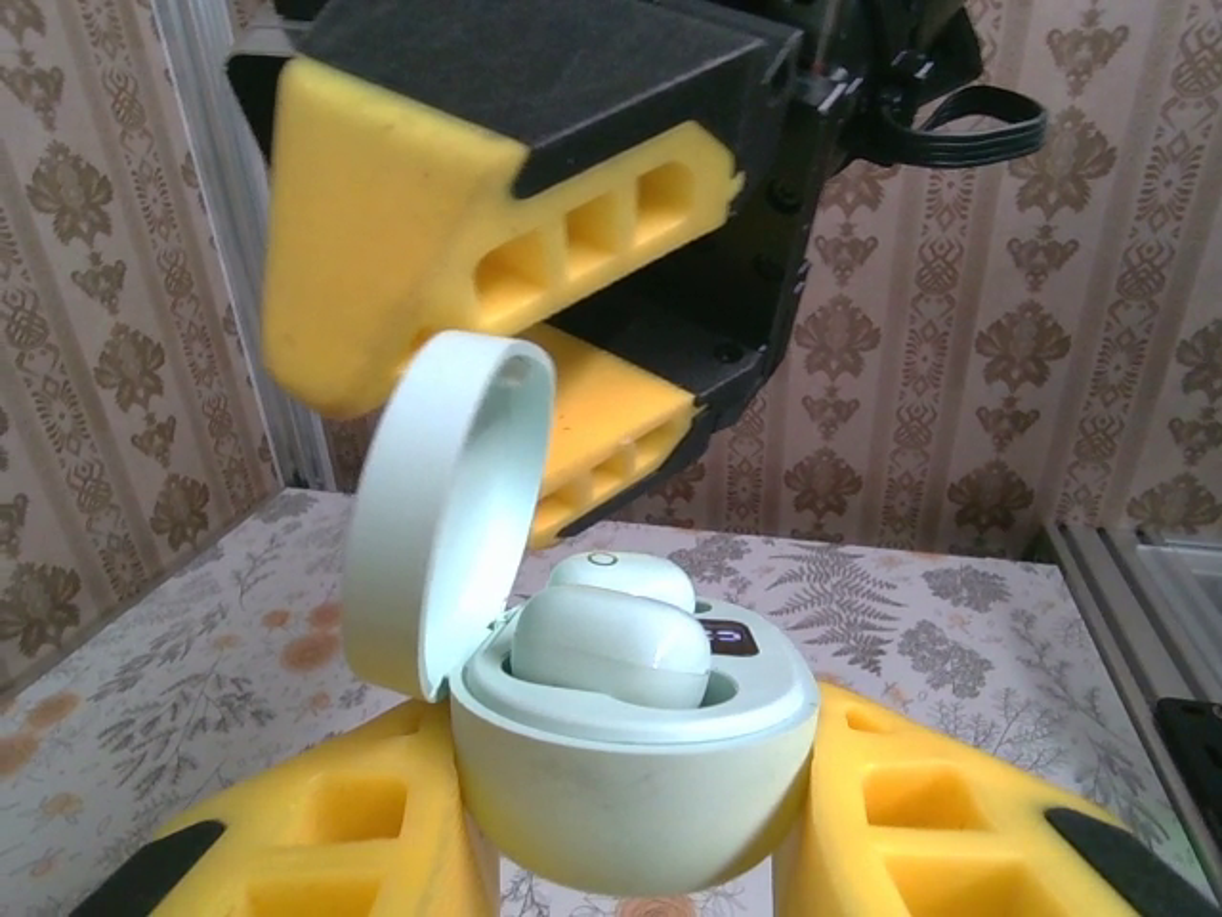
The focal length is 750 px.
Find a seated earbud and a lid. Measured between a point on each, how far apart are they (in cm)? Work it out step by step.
Seated earbud: pixel (625, 648), depth ≈ 7.0 cm
Lid: pixel (451, 478), depth ≈ 6.2 cm
Gap in the image plane ≈ 2.2 cm
Depth gap = 7.0 − 6.2 = 0.8 cm
Straight-line distance = √(gap in the image plane² + depth gap²) = √(2.2² + 0.8²) = 2.3 cm
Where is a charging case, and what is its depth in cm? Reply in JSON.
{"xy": [604, 793], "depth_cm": 6.3}
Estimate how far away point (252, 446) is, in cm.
75.0
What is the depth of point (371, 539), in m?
0.06
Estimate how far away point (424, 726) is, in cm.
7.6
